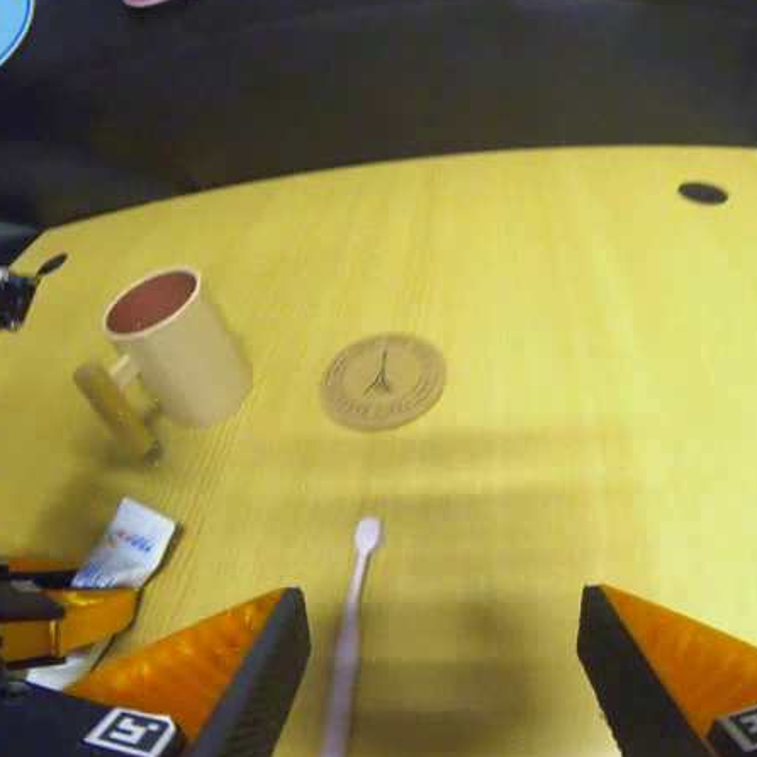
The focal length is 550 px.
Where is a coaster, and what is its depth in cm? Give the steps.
Position in the image: (382, 384)
Edge pixels: (323, 381), (443, 381)
Size in pixels = 443 - 323 = 120 px
Real size ≈ 8.6 cm
Depth = focal length * real size / size in pixels = 550 * 8.6 / 120 = 39.4 cm
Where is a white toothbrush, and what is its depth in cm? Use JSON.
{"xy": [343, 689], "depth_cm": 21.7}
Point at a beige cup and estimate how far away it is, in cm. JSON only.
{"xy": [148, 338], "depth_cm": 30.8}
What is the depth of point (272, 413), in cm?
37.3
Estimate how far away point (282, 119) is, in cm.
58.6
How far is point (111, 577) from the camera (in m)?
0.265
